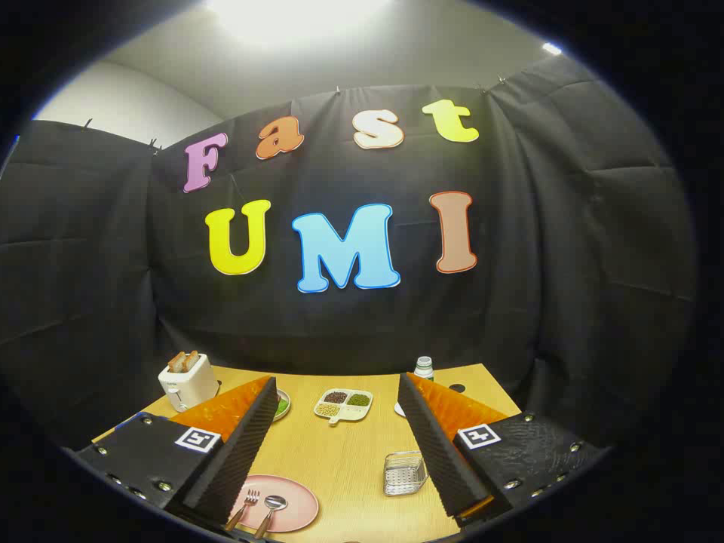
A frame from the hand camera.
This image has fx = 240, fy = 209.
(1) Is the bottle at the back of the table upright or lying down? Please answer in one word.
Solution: Upright
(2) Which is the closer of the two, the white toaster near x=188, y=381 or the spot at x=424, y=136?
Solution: the white toaster near x=188, y=381
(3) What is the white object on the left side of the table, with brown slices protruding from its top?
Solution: A toaster
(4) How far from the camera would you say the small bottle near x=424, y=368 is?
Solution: 0.539 meters
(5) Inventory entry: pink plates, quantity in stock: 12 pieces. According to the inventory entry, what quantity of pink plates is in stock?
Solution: The inventory entry lists 12 pieces in stock.
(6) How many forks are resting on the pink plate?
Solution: One fork
